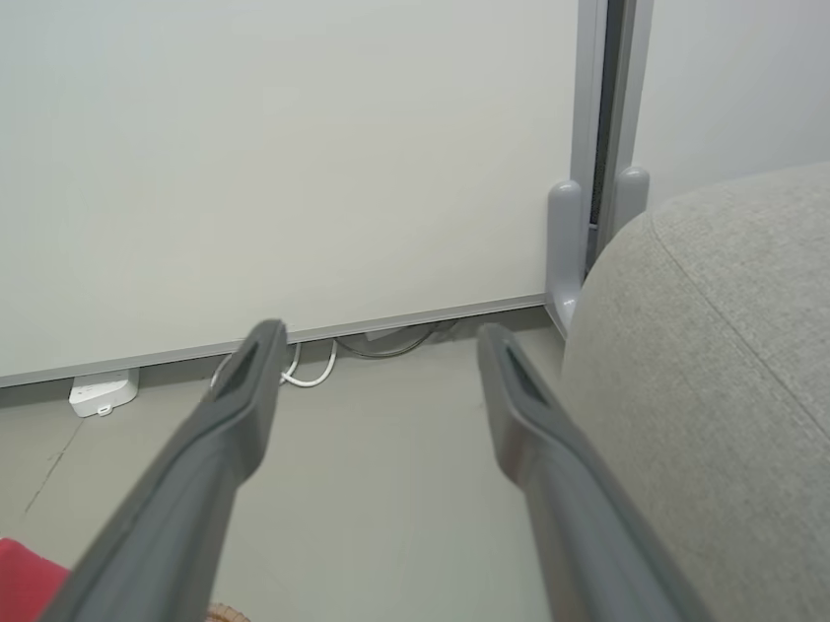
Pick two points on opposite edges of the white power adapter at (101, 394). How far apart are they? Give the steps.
Real size ~ 10.0 cm
Edge pixels: (69, 399), (137, 389)
Apparent size = sqrt((137 - 69)**2 + (399 - 389)**2) = 69 px
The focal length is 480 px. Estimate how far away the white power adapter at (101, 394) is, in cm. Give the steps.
Depth = focal length * real size / apparent size = 480 * 10.0 / 69 = 69.6 cm
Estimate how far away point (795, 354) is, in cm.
19.5
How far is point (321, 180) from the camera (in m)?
0.562
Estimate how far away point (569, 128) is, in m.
0.539
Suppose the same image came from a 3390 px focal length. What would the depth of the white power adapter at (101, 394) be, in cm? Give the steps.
Depth = focal length * real size / apparent size = 3390 * 10.0 / 69 = 491.3 cm
